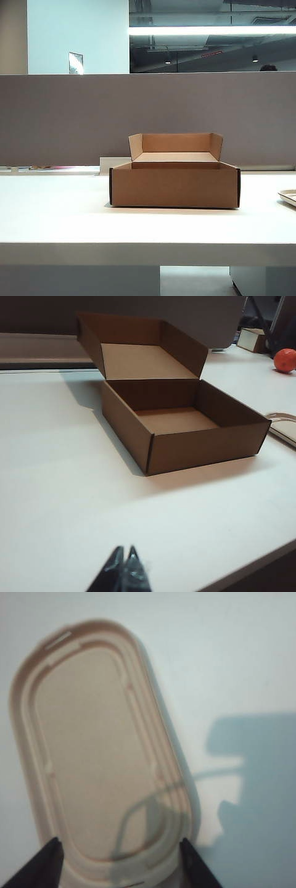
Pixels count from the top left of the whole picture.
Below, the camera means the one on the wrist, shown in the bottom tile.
Taken left-right from the claw, the lid at (101, 746) is located 1 inch to the left.
Counting only the direction the gripper points, the lid at (101, 746) is ahead of the jaw tips by 4 inches.
